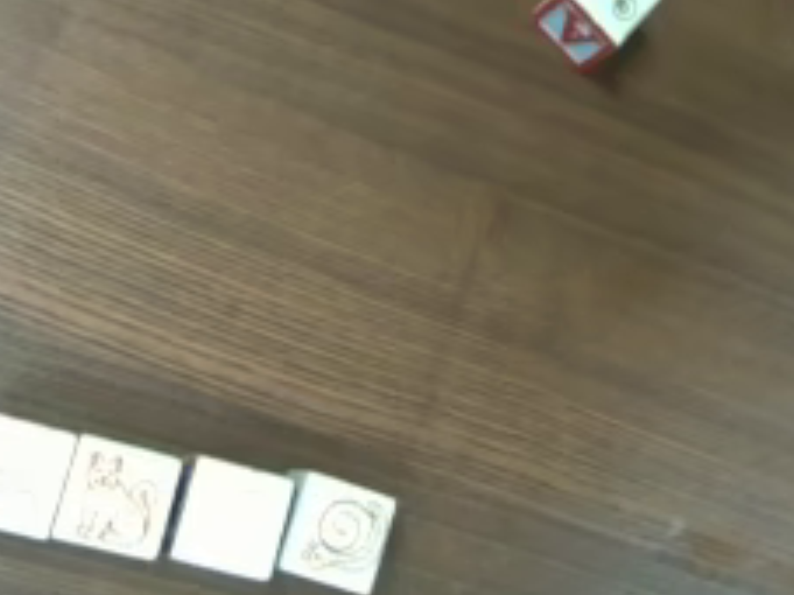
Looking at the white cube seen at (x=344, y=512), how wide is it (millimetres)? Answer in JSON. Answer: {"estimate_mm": 29}
